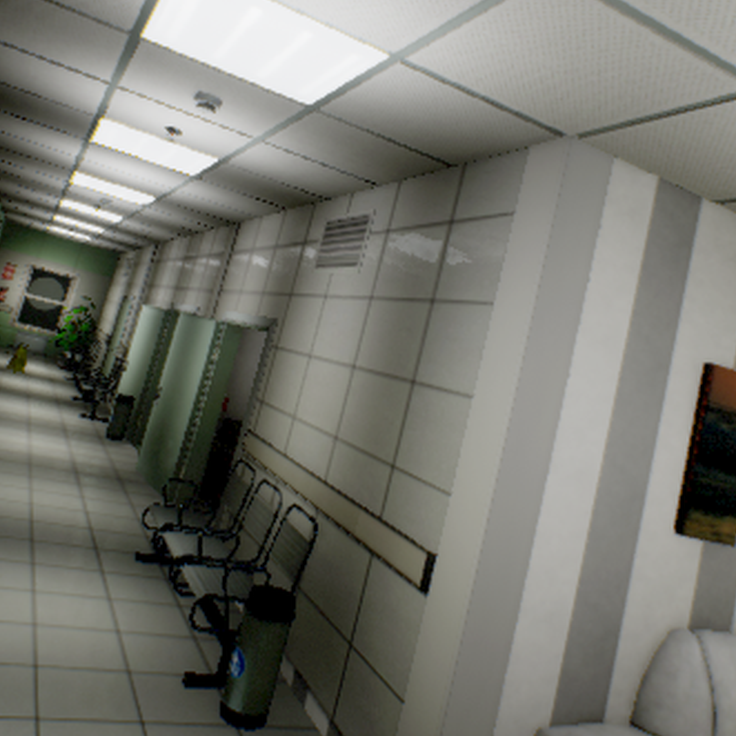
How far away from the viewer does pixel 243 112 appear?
4173 millimetres

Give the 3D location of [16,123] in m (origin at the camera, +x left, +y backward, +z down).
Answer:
(3.18, -6.03, -2.22)

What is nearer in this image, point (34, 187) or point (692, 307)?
point (692, 307)

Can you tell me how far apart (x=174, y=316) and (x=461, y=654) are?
27.6ft

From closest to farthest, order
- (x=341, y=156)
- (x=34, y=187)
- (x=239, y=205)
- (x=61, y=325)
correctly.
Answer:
(x=341, y=156) → (x=239, y=205) → (x=34, y=187) → (x=61, y=325)

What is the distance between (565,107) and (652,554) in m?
2.31

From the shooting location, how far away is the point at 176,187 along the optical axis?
24.0 feet

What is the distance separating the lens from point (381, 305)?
4758 mm

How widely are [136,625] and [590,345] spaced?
11.1ft

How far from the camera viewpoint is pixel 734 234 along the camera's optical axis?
3.95m

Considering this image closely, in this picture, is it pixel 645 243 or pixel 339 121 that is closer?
pixel 645 243

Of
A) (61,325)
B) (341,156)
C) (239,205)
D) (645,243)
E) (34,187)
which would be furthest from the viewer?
(61,325)

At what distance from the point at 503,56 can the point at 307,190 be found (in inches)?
132

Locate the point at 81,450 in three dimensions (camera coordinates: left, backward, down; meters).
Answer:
(3.78, -9.49, 1.00)

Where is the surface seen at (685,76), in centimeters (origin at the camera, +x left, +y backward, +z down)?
(-117, -252, -109)

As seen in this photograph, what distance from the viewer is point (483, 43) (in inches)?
103

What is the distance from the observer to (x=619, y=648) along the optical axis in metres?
3.83

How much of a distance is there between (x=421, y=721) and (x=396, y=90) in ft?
9.48

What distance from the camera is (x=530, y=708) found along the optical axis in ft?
11.9

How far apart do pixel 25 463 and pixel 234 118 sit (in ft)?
17.8

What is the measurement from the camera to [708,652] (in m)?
3.88

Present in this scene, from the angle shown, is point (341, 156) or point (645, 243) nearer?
point (645, 243)

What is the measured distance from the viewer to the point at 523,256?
11.4ft
